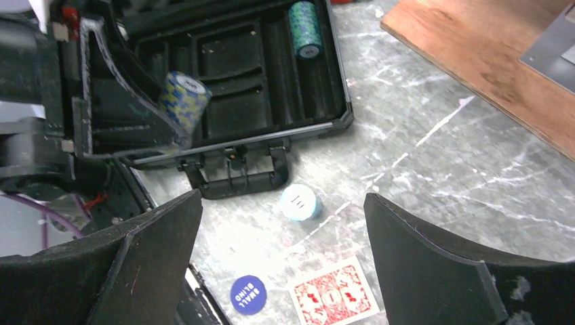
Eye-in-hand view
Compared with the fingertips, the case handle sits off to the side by 5.4 cm to the left.
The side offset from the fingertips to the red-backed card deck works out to 5.2 cm to the right.
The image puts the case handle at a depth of 39.2 cm.
